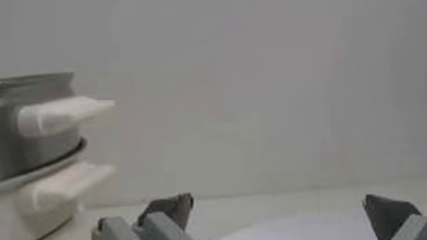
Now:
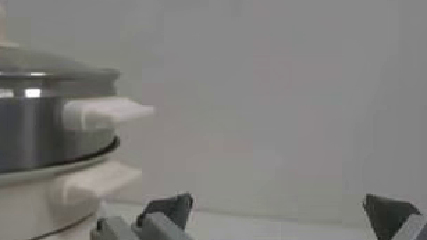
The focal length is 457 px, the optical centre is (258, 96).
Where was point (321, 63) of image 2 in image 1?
[279, 33]
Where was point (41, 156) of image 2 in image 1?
[3, 167]
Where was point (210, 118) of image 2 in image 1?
[179, 107]
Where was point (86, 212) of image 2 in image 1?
[64, 217]
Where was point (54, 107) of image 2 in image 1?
[9, 115]
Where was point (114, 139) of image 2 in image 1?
[80, 139]
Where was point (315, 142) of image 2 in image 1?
[286, 112]
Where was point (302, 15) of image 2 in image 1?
out of view
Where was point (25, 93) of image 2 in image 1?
out of view
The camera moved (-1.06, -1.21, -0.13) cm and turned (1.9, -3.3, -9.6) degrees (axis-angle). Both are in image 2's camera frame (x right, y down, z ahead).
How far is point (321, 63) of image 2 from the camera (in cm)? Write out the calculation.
Same point in image 1: (279, 33)
Lens distortion: small
With the camera's turn undone = (279, 33) rotated by (-1.9, 3.3, 9.6) degrees = (314, 55)
Shift in y = 55 - 63 = -8 px, too small to triangulate
Estimated depth ≈ 68.1 cm
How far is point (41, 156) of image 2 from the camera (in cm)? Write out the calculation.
Same point in image 1: (3, 167)
Lens distortion: small
With the camera's turn undone = (3, 167) rotated by (-1.9, 3.3, 9.6) degrees = (26, 140)
Shift in y = 140 - 156 = -16 px
Pixels from centre = 140 - 96 = 44 px
Depth = (focal length · move down - pixels from centre · move ahead) / shift = (457 · (-1.21) - 44 · (-0.13)) / (-16) = (-552.97 - (-5.72)) / (-16) = -547.25 / (-16) = 34.2 cm
